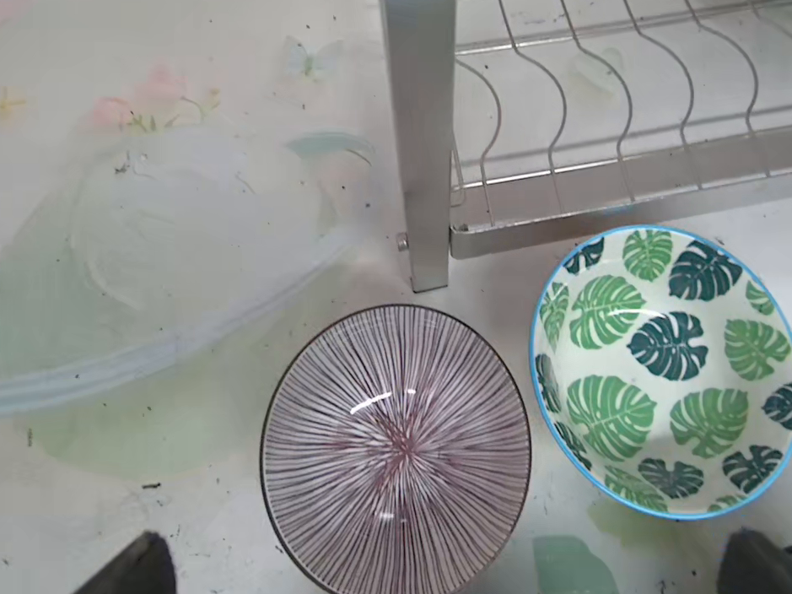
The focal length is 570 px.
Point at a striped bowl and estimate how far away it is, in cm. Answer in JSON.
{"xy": [396, 456], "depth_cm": 28.0}
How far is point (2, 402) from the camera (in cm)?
29.8
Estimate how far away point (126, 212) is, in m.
0.339
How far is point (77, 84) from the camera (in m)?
0.372
